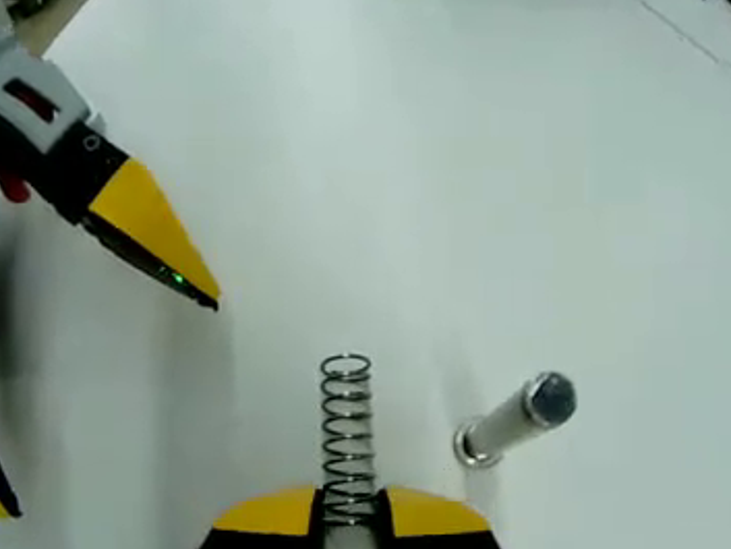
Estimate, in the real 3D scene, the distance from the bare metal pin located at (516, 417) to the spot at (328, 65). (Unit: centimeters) Approximately 21.6 cm.
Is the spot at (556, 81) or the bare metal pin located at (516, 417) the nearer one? the bare metal pin located at (516, 417)
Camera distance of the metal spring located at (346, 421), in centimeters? About 12.9 cm.
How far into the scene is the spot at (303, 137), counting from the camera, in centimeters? The camera is 19.5 cm from the spot at (303, 137).
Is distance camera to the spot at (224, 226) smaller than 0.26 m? yes
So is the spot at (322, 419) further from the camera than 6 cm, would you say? yes
